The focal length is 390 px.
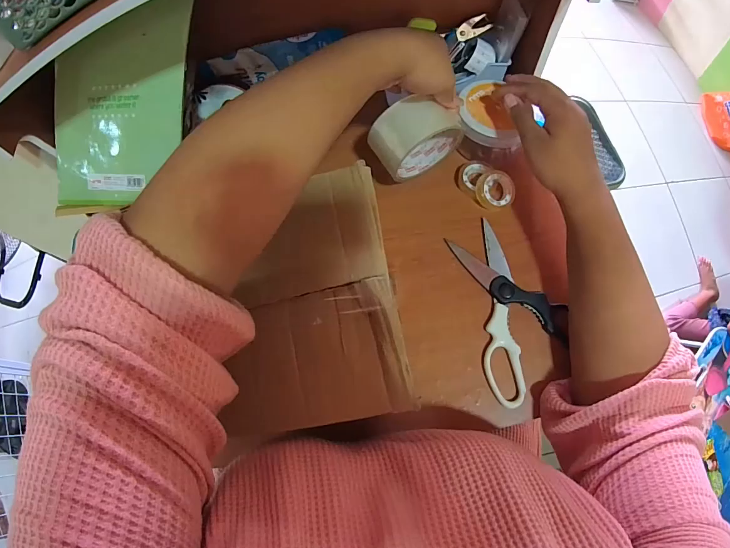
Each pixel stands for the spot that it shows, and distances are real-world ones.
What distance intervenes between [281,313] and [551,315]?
271 millimetres

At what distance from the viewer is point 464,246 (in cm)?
40.5

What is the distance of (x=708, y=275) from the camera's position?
949 millimetres

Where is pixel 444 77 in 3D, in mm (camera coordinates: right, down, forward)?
(64, -169, 295)

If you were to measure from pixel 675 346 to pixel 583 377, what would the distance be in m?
0.10

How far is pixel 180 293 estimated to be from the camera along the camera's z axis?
16.9cm

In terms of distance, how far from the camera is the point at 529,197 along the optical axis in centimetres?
41.5

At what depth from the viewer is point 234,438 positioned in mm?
289

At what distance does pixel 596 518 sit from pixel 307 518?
19.0cm

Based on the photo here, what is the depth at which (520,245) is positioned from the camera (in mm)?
397

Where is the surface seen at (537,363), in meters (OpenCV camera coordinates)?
(0.177, 0.092, 0.364)

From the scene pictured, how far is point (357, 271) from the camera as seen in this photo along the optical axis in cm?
30.4

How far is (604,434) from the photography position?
0.870 ft

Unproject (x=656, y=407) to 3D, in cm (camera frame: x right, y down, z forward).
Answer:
(24.5, 11.4, 24.4)

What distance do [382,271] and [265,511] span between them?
0.643ft

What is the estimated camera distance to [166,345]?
0.543ft
